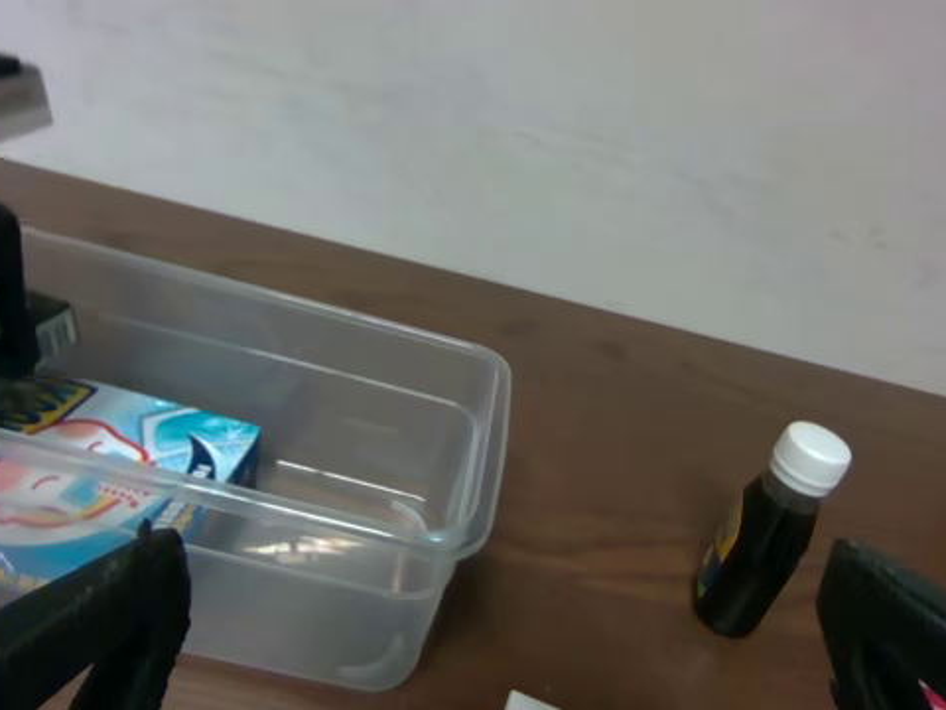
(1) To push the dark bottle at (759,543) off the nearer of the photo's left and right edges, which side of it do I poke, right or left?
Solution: left
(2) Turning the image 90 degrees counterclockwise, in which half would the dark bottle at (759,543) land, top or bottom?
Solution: top
